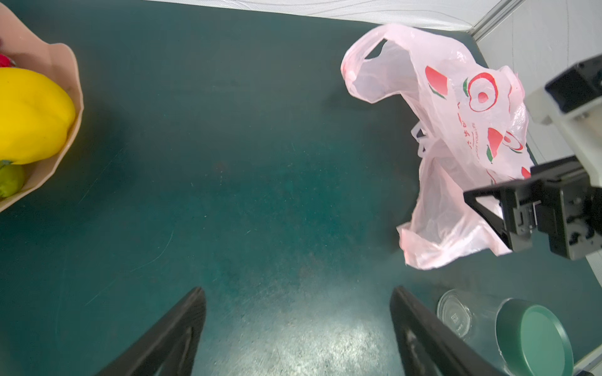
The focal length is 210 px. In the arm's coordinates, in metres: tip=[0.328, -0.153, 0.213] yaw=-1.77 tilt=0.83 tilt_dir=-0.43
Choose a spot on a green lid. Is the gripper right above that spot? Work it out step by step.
Green lid: pixel (534, 343)
Going straight down, the gripper lands at: (258, 277)
Gap right in the image ≈ 0.294 m
Gap up in the image ≈ -0.064 m
Image right, in the arm's axes = (cos(yaw), sin(yaw)) = (cos(-1.77), sin(-1.77)) = (-0.198, -0.980)
Image up, in the arm's axes = (-sin(yaw), cos(yaw)) = (0.980, -0.198)
Move = gap right × image right + gap up × image up = 0.294 × (-0.198, -0.980) + (-0.064) × (0.980, -0.198) = (-0.121, -0.275) m
Target = tip + move = (0.328, -0.153) + (-0.121, -0.275) = (0.207, -0.428) m
Distance to move = √((-0.121)² + (-0.275)²) = 0.300 m
Lined up (within 0.02 m)? 0.300 ≥ 0.02, so no
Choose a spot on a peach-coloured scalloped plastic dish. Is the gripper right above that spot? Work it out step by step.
Peach-coloured scalloped plastic dish: pixel (49, 59)
Going straight down, the gripper lands at: (258, 277)
Gap right in the image ≈ -0.260 m
Gap up in the image ≈ 0.228 m
Image right, in the arm's axes = (cos(yaw), sin(yaw)) = (cos(-1.77), sin(-1.77)) = (-0.198, -0.980)
Image up, in the arm's axes = (-sin(yaw), cos(yaw)) = (0.980, -0.198)
Move = gap right × image right + gap up × image up = -0.260 × (-0.198, -0.980) + 0.228 × (0.980, -0.198) = (0.275, 0.210) m
Target = tip + move = (0.328, -0.153) + (0.275, 0.210) = (0.603, 0.057) m
Distance to move = √(0.275² + 0.210²) = 0.346 m
Lined up (within 0.02 m)? 0.346 ≥ 0.02, so no
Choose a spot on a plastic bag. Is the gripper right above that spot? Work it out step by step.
Plastic bag: pixel (465, 99)
Going straight down, the gripper lands at: (258, 277)
Gap right in the image ≈ 0.257 m
Gap up in the image ≈ 0.213 m
Image right, in the arm's axes = (cos(yaw), sin(yaw)) = (cos(-1.77), sin(-1.77)) = (-0.198, -0.980)
Image up, in the arm's axes = (-sin(yaw), cos(yaw)) = (0.980, -0.198)
Move = gap right × image right + gap up × image up = 0.257 × (-0.198, -0.980) + 0.213 × (0.980, -0.198) = (0.158, -0.294) m
Target = tip + move = (0.328, -0.153) + (0.158, -0.294) = (0.486, -0.447) m
Distance to move = √(0.158² + (-0.294)²) = 0.334 m
Lined up (within 0.02 m)? 0.334 ≥ 0.02, so no
